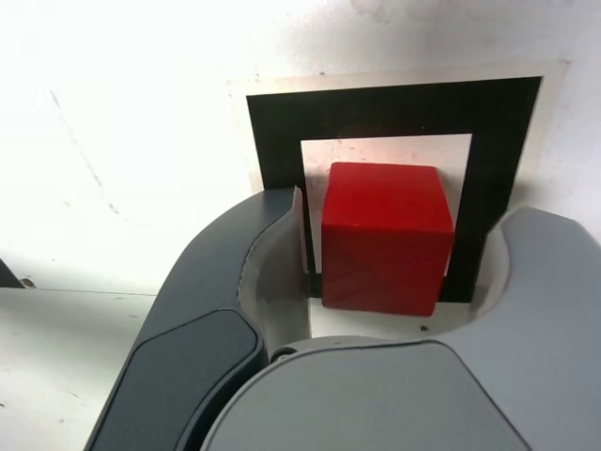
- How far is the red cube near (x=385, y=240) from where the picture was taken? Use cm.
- 11.0 cm.
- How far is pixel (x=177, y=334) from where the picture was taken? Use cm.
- 7.2 cm.
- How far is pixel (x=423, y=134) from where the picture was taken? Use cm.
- 13.2 cm.
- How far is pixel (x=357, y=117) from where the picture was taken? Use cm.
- 13.2 cm.
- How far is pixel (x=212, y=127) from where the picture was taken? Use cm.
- 14.2 cm.
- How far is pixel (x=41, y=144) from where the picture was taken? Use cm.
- 16.0 cm.
